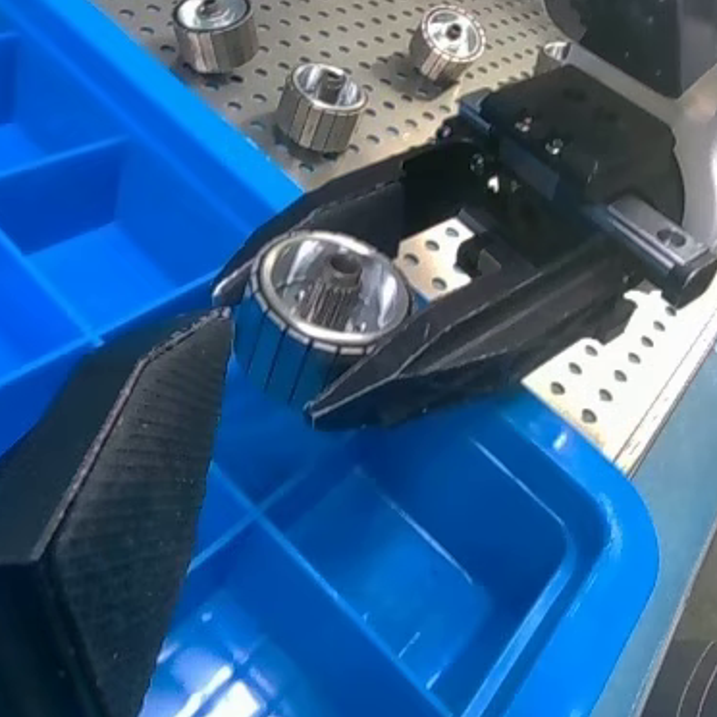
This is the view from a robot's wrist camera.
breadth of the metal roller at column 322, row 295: 4cm
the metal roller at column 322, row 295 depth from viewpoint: 16cm
